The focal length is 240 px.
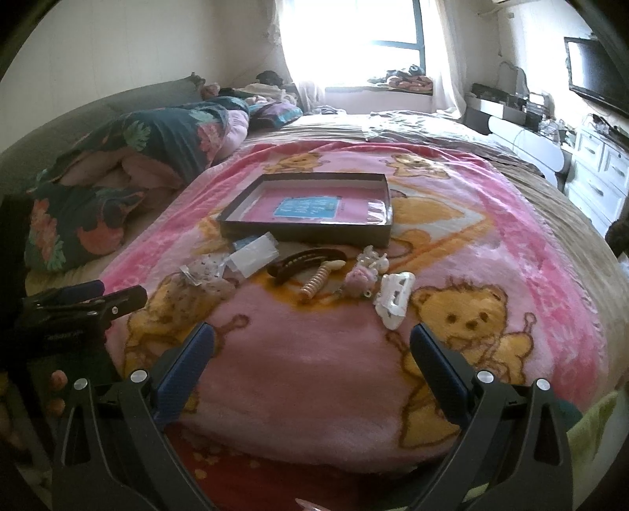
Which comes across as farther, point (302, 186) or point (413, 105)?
point (413, 105)

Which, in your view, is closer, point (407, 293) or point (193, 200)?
point (407, 293)

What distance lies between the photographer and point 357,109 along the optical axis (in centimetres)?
247.5

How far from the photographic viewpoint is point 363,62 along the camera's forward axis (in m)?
2.24

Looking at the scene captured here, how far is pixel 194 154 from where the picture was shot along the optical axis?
0.63m

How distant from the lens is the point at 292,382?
0.716 feet

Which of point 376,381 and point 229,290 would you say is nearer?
point 376,381

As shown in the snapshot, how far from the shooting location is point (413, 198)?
0.48 meters

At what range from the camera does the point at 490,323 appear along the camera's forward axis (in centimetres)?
22.9

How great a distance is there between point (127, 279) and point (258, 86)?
2.50 meters

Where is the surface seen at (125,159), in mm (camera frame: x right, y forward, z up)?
(-604, 558, 319)

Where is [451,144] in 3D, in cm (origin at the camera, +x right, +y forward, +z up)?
(57.2, 78.7, 46.8)

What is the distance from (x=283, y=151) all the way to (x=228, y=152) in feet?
0.85

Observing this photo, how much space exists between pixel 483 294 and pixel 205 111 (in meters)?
0.98

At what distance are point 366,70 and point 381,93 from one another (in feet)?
1.43

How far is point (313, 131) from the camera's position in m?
1.16

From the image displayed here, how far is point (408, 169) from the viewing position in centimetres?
61.4

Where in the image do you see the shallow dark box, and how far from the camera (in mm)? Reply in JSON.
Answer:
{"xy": [307, 232], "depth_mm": 376}

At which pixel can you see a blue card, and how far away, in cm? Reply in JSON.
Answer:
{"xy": [304, 208], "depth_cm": 47.6}
